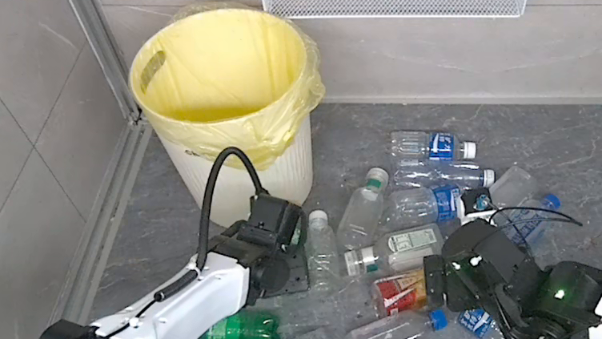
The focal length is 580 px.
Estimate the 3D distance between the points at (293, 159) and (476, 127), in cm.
42.7
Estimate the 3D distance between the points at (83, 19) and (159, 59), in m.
0.247
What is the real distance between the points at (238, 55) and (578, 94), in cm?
72.4
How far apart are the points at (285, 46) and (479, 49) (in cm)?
41.9
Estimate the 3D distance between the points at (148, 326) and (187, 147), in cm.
38.3
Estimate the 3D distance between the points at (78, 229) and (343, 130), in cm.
53.1
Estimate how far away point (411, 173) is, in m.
1.070
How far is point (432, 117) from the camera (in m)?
1.212
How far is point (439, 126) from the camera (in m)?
1.201
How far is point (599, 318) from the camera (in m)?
0.530
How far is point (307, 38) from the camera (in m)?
0.906
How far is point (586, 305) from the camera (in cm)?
54.4
